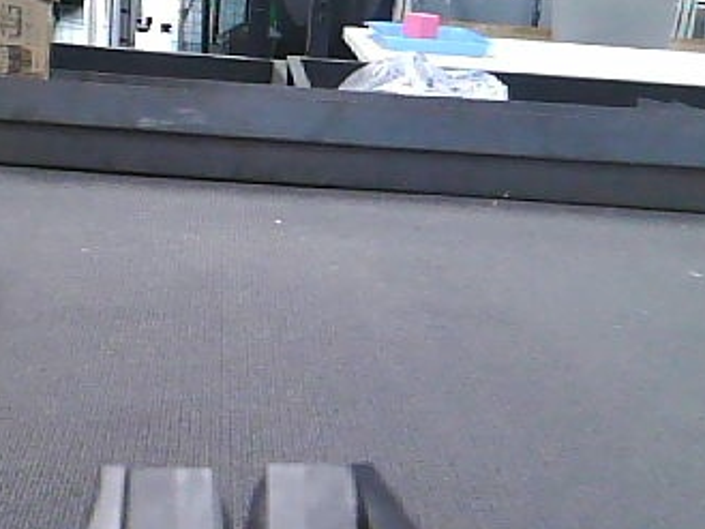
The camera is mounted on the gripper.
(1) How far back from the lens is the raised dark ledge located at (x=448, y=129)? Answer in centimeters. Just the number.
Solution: 94.1
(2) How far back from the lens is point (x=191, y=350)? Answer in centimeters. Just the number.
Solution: 57.4
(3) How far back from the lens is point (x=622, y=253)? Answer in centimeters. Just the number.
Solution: 82.6
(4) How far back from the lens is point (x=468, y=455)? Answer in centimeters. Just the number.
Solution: 49.7
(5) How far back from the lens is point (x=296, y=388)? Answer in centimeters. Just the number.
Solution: 54.3
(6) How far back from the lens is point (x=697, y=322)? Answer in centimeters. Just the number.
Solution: 70.0
